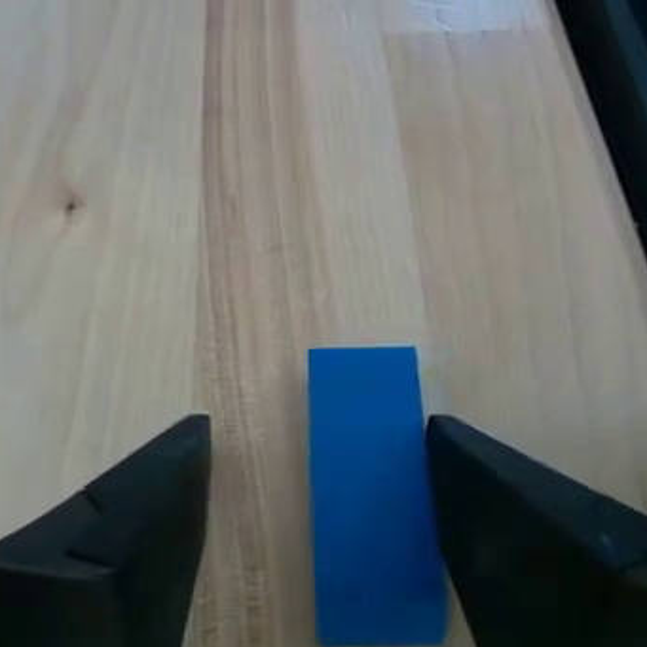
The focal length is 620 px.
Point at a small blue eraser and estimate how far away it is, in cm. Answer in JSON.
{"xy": [372, 496], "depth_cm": 10.1}
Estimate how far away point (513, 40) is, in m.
0.162
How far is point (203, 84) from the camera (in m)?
0.158
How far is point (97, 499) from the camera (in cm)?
7.3
